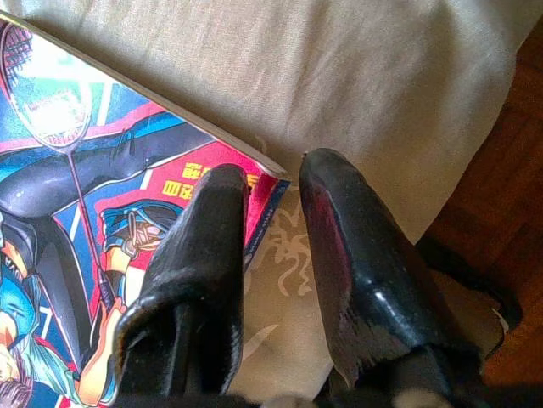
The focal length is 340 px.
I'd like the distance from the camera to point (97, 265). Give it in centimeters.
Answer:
That's 14.6 cm.
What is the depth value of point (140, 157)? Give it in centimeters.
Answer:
13.1 cm, roughly.
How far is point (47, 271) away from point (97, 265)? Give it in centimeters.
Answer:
About 3.0 cm apart.
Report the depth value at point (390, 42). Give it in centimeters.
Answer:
I'd estimate 11.7 cm.
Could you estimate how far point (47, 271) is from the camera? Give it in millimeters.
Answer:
That's 155 mm.
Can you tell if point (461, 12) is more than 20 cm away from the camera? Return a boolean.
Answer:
False
